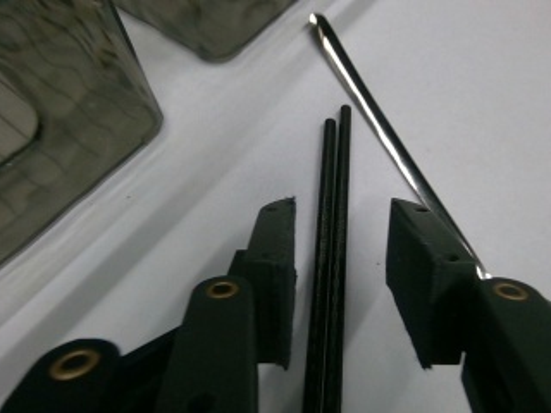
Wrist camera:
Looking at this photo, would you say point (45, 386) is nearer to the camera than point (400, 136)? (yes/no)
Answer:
yes
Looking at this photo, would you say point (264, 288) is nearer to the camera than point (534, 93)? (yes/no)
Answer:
yes
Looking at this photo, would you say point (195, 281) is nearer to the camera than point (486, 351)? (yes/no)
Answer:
no
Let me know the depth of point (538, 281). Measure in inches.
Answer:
4.7
